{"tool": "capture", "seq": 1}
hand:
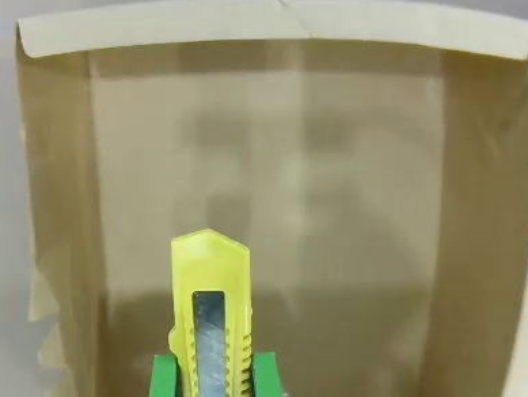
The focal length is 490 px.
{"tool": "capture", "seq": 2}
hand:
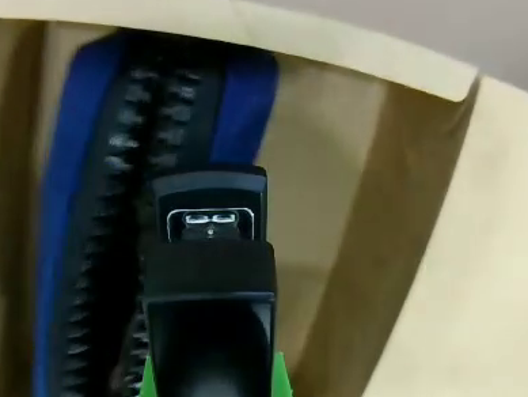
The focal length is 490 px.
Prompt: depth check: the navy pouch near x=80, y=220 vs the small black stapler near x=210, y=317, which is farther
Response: The navy pouch, I'd say.

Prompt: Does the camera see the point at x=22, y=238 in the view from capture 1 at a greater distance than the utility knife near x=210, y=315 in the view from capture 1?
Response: Yes

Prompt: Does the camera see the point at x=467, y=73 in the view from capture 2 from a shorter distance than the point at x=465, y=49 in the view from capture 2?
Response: Yes

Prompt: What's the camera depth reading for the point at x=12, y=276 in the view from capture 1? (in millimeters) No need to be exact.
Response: 242mm, roughly.

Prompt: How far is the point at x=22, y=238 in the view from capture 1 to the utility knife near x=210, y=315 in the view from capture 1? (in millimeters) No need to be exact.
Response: Around 162mm.

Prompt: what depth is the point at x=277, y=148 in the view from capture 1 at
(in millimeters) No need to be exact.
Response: The camera is 240mm from the point at x=277, y=148 in the view from capture 1.

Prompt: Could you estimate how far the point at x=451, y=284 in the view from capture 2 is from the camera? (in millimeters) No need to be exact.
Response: It's about 198mm away.

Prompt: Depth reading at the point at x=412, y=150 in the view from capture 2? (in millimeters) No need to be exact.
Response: The depth is 220mm.

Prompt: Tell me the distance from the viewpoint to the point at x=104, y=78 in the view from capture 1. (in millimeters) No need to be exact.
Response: I'd say 227mm.

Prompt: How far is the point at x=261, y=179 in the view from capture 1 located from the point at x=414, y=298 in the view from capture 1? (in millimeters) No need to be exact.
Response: Straight line: 108mm.

